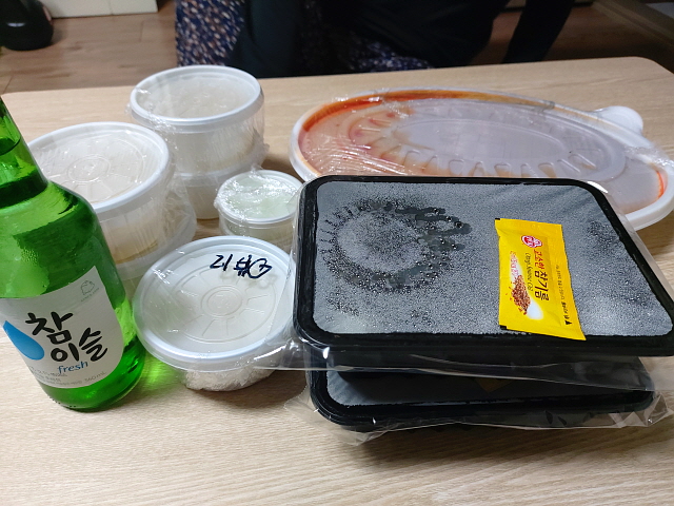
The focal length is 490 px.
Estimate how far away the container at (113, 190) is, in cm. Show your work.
Edge pixels: (36, 162), (173, 162)
True size ~ 9.8 cm
Apparent size = 173 - 36 = 137 px
Depth = focal length * true size / apparent size = 490 * 9.8 / 137 = 35.1 cm
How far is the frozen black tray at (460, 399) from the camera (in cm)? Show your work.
Edge pixels: (311, 401), (654, 401)
True size ~ 23.8 cm
Apparent size = 654 - 311 = 343 px
Depth = focal length * true size / apparent size = 490 * 23.8 / 343 = 34.0 cm
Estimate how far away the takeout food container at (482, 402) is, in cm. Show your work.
Edge pixels: (312, 400), (653, 400)
True size ~ 23.6 cm
Apparent size = 653 - 312 = 341 px
Depth = focal length * true size / apparent size = 490 * 23.6 / 341 = 33.9 cm
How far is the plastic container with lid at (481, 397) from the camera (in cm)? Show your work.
Edge pixels: (313, 403), (656, 394)
True size ~ 23.8 cm
Apparent size = sqrt((656 - 313)**2 + (403 - 394)**2) = 343 px
Depth = focal length * true size / apparent size = 490 * 23.8 / 343 = 34.0 cm
